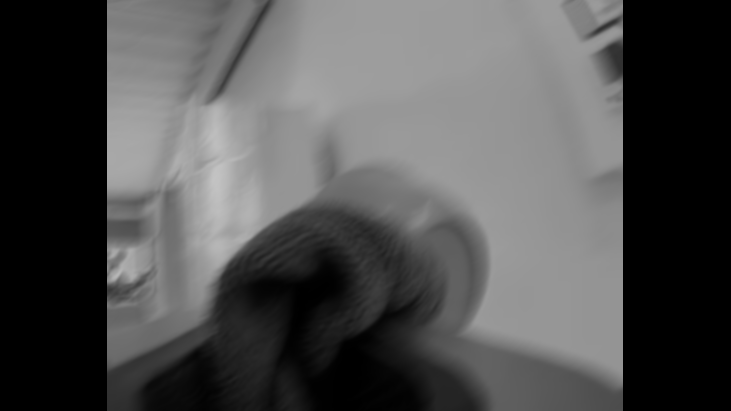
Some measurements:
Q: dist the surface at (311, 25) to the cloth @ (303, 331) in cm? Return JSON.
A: {"value_cm": 108.6}
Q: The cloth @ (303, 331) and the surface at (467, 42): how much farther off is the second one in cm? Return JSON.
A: {"value_cm": 46.1}
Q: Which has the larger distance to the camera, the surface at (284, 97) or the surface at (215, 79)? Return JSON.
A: {"value": "surface at (215, 79)"}
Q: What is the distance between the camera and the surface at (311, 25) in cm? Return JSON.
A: {"value_cm": 92.6}
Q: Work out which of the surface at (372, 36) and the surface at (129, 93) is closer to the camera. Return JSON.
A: {"value": "surface at (372, 36)"}
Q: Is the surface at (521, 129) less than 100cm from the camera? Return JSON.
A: {"value": true}
